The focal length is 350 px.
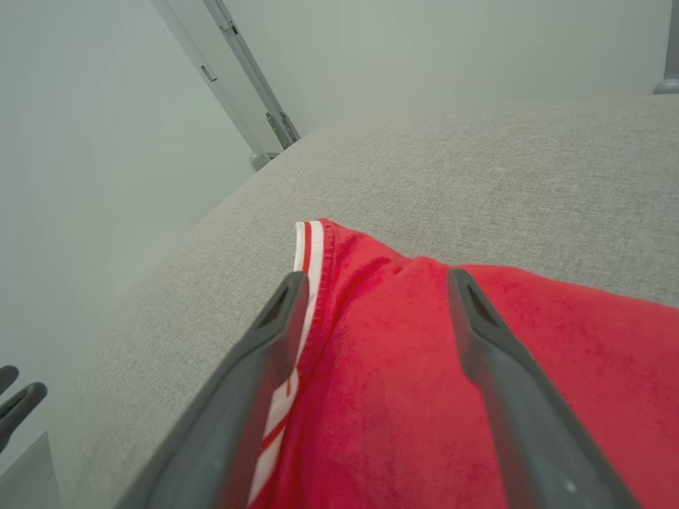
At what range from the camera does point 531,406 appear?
6.3 centimetres

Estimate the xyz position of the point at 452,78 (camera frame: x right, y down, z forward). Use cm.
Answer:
(22.1, -34.6, 66.1)

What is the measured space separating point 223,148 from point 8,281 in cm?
48.3

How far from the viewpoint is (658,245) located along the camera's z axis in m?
0.149

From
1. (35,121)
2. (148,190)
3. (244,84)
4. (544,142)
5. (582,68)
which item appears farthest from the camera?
(244,84)

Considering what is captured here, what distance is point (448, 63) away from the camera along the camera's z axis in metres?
0.648

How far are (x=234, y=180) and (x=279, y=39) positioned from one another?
0.387m

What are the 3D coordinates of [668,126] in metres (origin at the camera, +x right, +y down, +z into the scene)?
(0.212, -0.082, 0.202)

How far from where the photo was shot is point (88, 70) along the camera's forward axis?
63.9 cm

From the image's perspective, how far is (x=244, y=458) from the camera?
0.065m

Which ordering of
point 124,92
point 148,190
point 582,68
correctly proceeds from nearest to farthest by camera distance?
point 582,68, point 124,92, point 148,190

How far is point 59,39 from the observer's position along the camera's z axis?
60.0cm

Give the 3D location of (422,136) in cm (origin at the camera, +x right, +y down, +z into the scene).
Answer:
(8.2, -11.6, 33.5)

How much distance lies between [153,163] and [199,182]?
0.334ft

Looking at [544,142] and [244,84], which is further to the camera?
[244,84]

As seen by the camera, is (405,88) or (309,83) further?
(309,83)

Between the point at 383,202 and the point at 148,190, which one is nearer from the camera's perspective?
the point at 383,202

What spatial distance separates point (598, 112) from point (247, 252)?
308 mm

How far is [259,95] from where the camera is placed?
112.3 centimetres

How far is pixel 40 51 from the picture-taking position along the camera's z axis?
1.926ft

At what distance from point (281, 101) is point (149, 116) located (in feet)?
1.546

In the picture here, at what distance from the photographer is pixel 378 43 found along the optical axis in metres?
0.718

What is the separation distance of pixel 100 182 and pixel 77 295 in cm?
22.6
